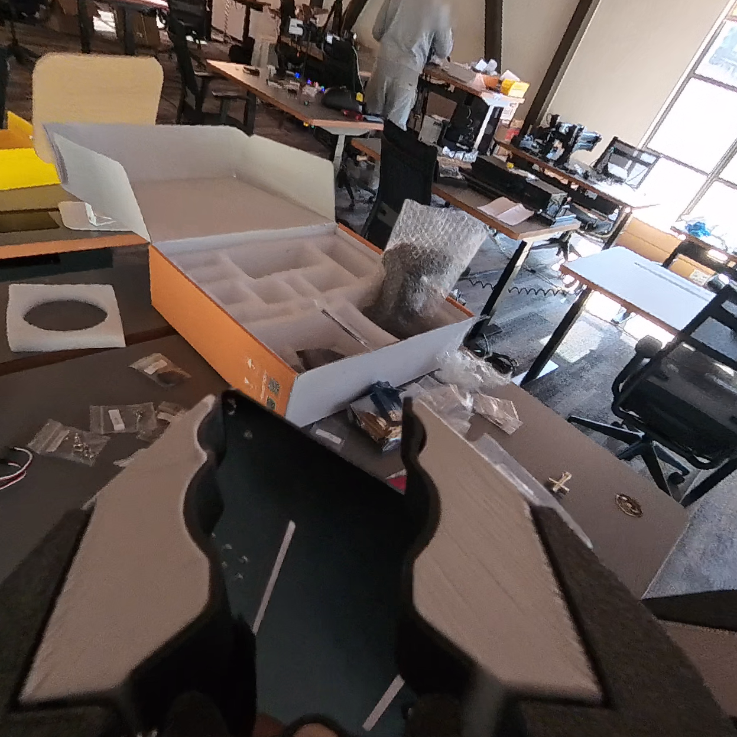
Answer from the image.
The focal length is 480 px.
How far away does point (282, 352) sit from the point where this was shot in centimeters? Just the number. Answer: 57.3
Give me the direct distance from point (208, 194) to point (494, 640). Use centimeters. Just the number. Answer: 88.8
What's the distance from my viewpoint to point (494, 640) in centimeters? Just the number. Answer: 6.4
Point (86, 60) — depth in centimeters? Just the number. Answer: 109.7
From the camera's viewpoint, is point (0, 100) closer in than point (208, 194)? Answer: no
